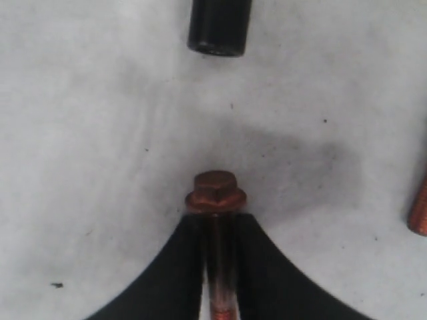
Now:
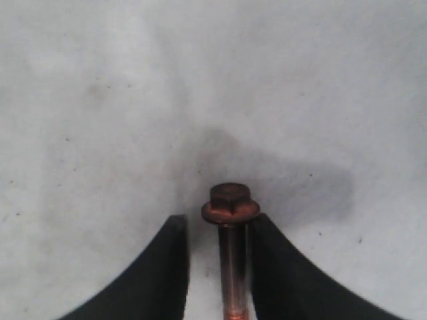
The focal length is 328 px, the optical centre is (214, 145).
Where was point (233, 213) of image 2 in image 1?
moved
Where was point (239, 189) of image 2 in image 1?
moved
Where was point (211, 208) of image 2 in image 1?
moved
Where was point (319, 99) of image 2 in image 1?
out of view
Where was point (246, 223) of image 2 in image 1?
on the gripper
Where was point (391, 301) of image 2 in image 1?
out of view
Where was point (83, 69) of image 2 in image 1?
out of view
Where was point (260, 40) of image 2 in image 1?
out of view
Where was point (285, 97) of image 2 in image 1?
out of view
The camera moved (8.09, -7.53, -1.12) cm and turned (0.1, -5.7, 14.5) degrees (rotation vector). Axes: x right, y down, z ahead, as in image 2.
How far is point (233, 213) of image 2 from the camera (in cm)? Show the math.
In image 1: it moved, so can't triangulate
Depth by eye ≈ 10.7 cm
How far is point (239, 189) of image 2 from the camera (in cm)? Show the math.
In image 1: it moved, so can't triangulate
Depth by eye ≈ 11.4 cm
